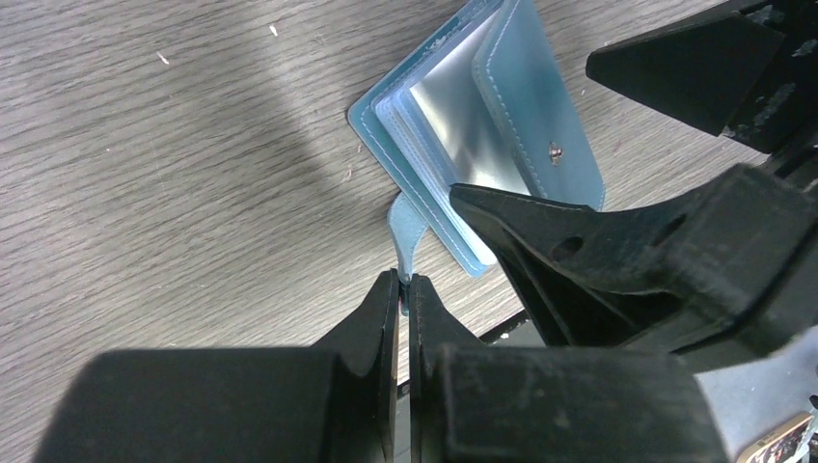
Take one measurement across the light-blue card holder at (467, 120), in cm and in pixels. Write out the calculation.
Real size ≈ 7.8 cm
Edge pixels: (388, 172), (570, 100)
Apparent size = √((570 - 388)² + (172 - 100)²) = 196 px
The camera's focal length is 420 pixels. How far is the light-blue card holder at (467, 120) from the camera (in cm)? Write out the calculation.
Depth = focal length · real size / apparent size = 420 · 7.8 / 196 = 16.7 cm
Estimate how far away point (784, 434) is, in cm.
52.6
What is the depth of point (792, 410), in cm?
53.0
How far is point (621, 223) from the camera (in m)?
0.090
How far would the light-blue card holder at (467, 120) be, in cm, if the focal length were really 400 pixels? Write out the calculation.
Depth = focal length · real size / apparent size = 400 · 7.8 / 196 = 15.9 cm
